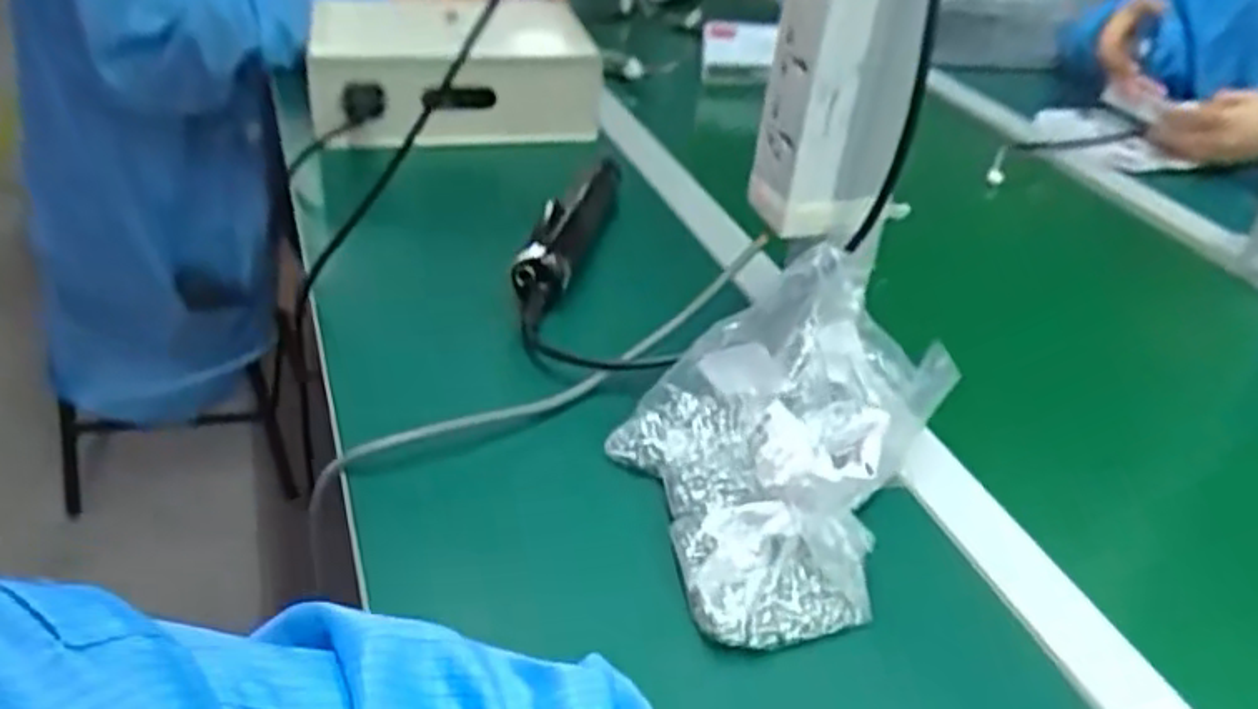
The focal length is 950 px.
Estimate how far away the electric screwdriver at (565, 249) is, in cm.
70.4
